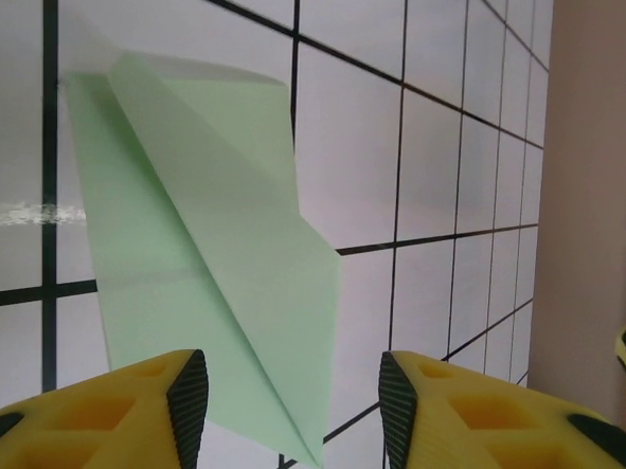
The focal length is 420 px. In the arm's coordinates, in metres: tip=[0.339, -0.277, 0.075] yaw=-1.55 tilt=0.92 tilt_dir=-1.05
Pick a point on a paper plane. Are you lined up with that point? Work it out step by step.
Paper plane: at (206, 248)
Where the gripper would land if lowered straight down: (137, 312)
Error right in the image ≈ 0.027 m
Error up in the image ≈ 0.018 m
Image right, in the arm's axes = (cos(yaw), sin(yaw)) = (cos(-1.55), sin(-1.55)) = (0.021, -1.000)
Image up, in the arm's axes = (-sin(yaw), cos(yaw)) = (1.000, 0.021)
Move = error right × image right + error up × image up = 0.027 × (0.021, -1.000) + 0.018 × (1.000, 0.021) = (0.019, -0.027) m
New position = tip + move = (0.339, -0.277) + (0.019, -0.027) = (0.358, -0.304) m
Distance to move = √(0.019² + (-0.027)²) = 0.033 m
Lined up (within 0.02 m)? 0.033 ≥ 0.02, so no
